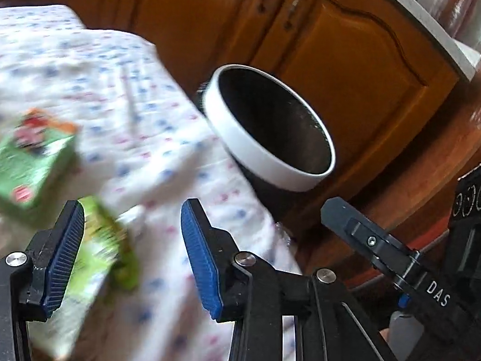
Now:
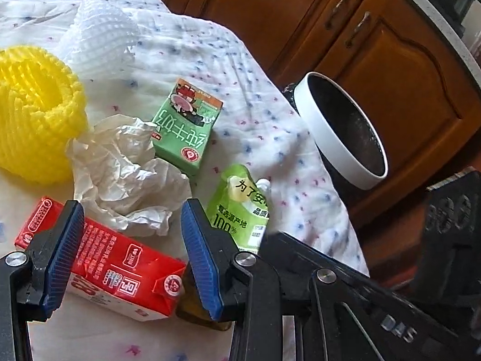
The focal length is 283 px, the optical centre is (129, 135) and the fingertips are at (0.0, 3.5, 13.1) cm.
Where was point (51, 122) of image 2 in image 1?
out of view
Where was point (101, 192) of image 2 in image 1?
out of view
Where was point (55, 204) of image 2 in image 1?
out of view
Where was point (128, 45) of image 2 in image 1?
out of view
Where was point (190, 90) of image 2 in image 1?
[41, 119]
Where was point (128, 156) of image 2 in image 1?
out of view
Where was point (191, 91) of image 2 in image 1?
[39, 120]
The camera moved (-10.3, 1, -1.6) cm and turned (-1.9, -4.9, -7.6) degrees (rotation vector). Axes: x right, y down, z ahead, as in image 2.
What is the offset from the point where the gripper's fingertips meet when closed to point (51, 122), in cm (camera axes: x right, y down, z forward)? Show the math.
In image 1: out of view, so can't triangulate
Depth ~ 14.5 cm
Right of the camera = (x - centre x) * depth / focal length = (51 - 129) * 14.5 / 283 = -4.0 cm
Down from the camera = (y - centre y) * depth / focal length = (122 - 135) * 14.5 / 283 = -0.7 cm
Offset = (right, down, depth) - fingertips = (-4.0, -0.7, 14.5) - (0.0, 3.5, 13.1) = (-4.0, -4.2, 1.4) cm
Would closing now pinch that exact spot? no
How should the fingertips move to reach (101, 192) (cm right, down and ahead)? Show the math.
In image 1: out of view, so can't triangulate
Depth ~ 14.5 cm
Right of the camera = (x - centre x) * depth / focal length = (101 - 129) * 14.5 / 283 = -1.4 cm
Down from the camera = (y - centre y) * depth / focal length = (192 - 135) * 14.5 / 283 = 2.9 cm
Offset = (right, down, depth) - fingertips = (-1.4, 2.9, 14.5) - (0.0, 3.5, 13.1) = (-1.4, -0.6, 1.4) cm
Would closing now pinch that exact spot? no
